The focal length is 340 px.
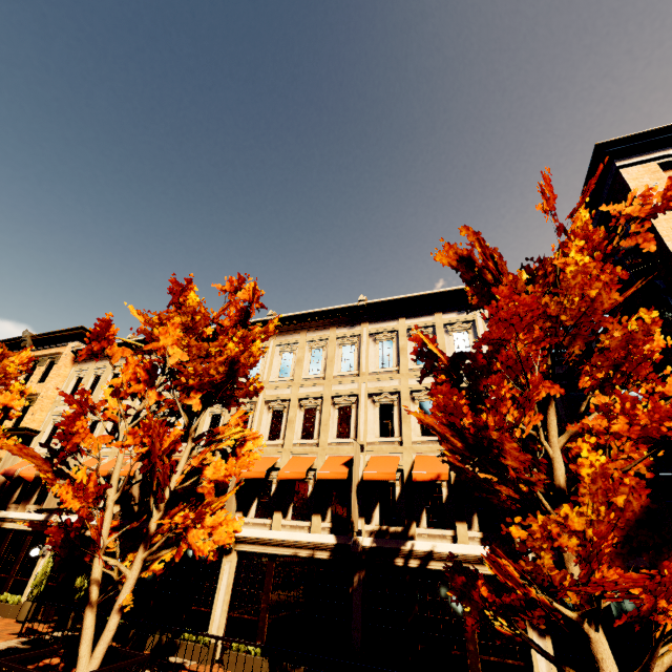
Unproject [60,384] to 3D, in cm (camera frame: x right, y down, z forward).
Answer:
(-1780, 315, 2170)

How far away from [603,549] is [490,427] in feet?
6.00

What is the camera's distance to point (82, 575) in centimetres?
1355

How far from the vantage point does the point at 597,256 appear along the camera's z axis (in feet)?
19.1

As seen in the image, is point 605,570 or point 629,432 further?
point 629,432

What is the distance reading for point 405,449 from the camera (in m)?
12.4

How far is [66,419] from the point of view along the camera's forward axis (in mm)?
7746

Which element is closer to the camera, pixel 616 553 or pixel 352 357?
pixel 616 553

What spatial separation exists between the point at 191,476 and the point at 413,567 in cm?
918

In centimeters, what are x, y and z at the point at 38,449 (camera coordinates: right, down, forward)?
(-1734, 664, 1958)

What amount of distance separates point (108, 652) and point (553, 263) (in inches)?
632

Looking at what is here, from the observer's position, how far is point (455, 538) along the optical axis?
1070 centimetres

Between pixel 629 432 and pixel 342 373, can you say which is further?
pixel 342 373

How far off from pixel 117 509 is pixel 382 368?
13730 mm

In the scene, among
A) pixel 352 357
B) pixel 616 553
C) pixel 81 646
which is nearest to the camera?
pixel 616 553

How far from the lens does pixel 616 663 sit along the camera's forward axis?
824 cm

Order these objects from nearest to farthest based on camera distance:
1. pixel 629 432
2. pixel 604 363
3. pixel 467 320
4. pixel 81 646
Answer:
pixel 629 432
pixel 604 363
pixel 81 646
pixel 467 320

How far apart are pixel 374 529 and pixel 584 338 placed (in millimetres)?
9118

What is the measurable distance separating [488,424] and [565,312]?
2.65 meters

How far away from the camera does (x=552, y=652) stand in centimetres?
861

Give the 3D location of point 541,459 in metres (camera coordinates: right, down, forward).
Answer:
(3.21, 1.93, 5.25)

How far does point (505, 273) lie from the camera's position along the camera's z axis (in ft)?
23.5

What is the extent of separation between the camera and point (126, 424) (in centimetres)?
920
